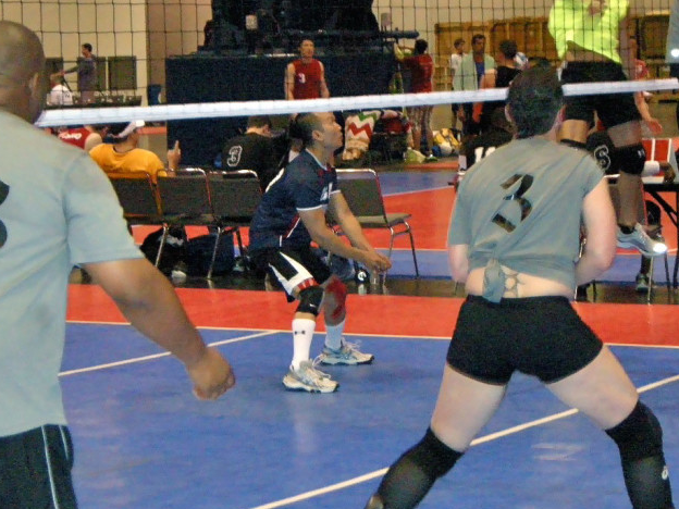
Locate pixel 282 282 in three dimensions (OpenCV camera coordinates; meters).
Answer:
(-0.28, 0.14, 7.51)

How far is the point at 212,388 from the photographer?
3128mm

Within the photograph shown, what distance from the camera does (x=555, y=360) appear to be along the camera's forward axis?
4040mm

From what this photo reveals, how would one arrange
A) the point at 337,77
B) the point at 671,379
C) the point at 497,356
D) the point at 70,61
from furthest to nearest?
the point at 70,61, the point at 337,77, the point at 671,379, the point at 497,356

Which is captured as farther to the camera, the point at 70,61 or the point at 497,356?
the point at 70,61

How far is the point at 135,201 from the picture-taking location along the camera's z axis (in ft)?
36.0

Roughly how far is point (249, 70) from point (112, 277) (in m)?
15.4

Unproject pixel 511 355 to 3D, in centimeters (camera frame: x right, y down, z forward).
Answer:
(46, 27, 406)

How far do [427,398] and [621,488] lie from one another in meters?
1.75

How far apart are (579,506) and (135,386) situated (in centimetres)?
292

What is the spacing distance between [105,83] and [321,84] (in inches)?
486

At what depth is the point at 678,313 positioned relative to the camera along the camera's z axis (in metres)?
9.09

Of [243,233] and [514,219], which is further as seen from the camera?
[243,233]

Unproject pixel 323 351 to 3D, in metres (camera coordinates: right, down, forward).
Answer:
(-0.08, 0.50, 7.84)

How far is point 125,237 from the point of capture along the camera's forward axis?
2877 mm

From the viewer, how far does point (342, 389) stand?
7.20 metres

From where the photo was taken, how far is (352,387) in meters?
7.24

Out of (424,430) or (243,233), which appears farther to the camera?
(243,233)

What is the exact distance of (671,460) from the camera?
5682mm

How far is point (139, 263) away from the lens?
293 cm

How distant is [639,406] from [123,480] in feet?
7.14

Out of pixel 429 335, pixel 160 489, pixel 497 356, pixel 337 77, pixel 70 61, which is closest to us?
pixel 497 356

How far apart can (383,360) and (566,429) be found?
1847mm
